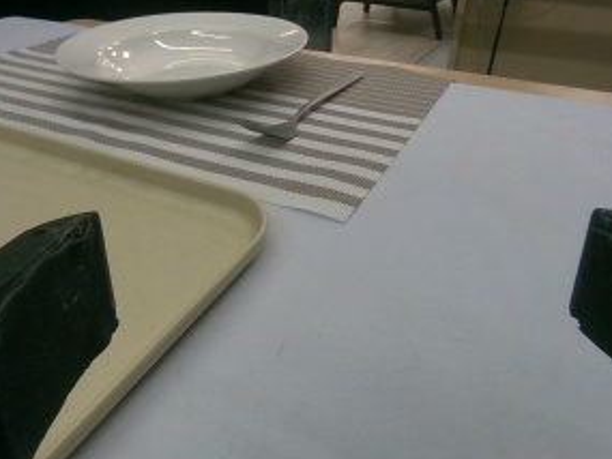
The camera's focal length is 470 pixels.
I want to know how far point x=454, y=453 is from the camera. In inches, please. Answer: Its depth is about 5.7in.
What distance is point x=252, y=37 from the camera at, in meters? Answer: 0.457m.
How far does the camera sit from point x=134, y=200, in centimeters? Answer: Somewhere near 26.2cm.
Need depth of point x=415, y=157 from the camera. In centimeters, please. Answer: Roughly 30.8cm.
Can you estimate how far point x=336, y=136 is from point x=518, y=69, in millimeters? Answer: Roughly 1302mm in a straight line.
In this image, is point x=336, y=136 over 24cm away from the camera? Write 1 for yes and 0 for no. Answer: 1
